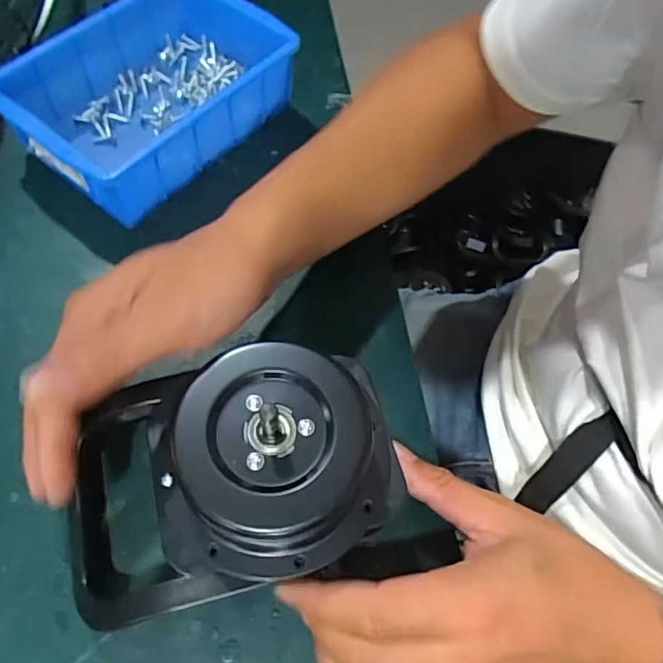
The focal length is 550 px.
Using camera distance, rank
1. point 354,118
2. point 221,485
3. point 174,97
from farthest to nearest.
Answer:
point 174,97
point 354,118
point 221,485

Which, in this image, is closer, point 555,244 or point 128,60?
point 128,60

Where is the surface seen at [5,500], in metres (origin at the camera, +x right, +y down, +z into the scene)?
(-0.182, 0.094, 0.302)

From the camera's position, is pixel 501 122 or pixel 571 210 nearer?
pixel 501 122

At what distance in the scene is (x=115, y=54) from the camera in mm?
445

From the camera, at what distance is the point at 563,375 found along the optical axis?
0.42 meters

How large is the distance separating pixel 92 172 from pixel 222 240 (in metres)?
0.15

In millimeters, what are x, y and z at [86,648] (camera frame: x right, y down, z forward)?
(-123, 160, 275)

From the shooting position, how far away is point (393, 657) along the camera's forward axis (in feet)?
0.78

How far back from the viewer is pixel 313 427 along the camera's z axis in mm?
242

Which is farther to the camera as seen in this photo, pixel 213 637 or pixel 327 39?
pixel 327 39

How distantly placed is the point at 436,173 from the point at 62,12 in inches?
15.59

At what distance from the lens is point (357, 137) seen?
1.115 ft

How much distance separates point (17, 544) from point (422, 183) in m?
0.33

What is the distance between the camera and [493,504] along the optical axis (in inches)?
10.97

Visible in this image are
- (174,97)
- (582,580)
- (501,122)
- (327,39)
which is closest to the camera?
(582,580)

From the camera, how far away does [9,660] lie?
0.27 metres

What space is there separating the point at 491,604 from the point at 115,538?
0.645 feet

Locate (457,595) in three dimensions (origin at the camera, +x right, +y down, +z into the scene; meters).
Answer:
(0.053, 0.112, 0.237)

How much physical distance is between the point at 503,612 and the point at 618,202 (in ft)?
0.97

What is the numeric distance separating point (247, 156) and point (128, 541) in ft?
0.96

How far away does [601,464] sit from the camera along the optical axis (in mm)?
384

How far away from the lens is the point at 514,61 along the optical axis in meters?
0.33
